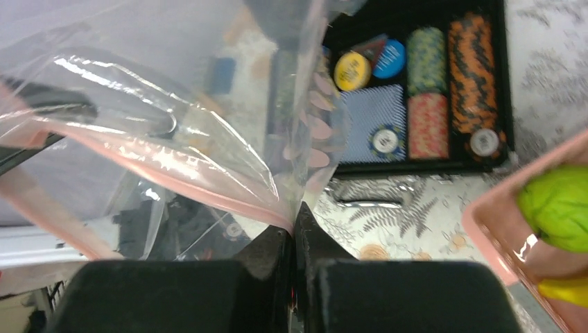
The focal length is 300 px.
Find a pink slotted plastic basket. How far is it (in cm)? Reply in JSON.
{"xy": [525, 260], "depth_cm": 28.4}
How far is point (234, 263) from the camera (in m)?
0.035
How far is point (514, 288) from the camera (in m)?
0.221
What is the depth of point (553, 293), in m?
0.245
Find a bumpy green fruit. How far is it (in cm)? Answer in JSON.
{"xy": [552, 200], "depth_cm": 23.1}
